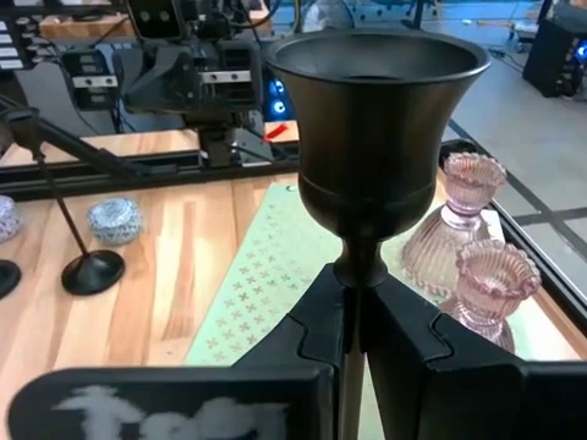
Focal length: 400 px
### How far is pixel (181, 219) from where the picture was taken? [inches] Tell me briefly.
Roughly 22.3 inches from the viewpoint.

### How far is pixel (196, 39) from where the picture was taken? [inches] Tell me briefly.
Roughly 15.1 inches from the viewpoint.

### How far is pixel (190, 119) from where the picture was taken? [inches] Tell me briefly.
Roughly 22.5 inches from the viewpoint.

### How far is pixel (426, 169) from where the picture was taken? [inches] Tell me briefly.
Roughly 3.1 inches from the viewpoint.

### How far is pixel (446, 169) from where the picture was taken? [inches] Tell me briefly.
Roughly 10.6 inches from the viewpoint.

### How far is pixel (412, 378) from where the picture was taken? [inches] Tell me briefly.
Roughly 2.6 inches from the viewpoint.

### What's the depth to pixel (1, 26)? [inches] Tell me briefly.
Approximately 56.6 inches.

